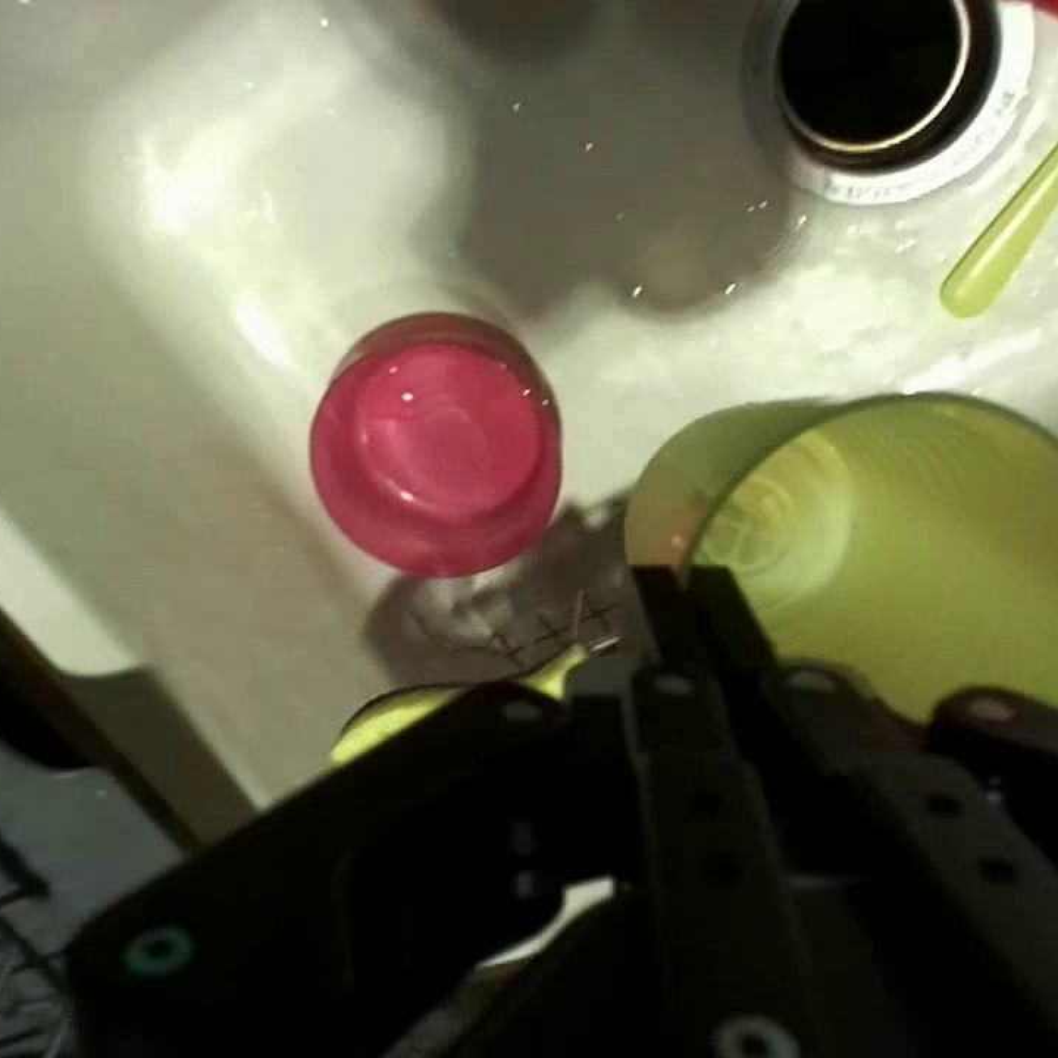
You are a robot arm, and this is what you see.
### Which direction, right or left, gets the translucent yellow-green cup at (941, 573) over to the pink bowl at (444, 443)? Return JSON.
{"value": "left"}

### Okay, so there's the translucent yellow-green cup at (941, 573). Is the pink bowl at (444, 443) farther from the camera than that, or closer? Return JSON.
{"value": "farther"}

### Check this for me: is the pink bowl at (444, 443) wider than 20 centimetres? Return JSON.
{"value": false}

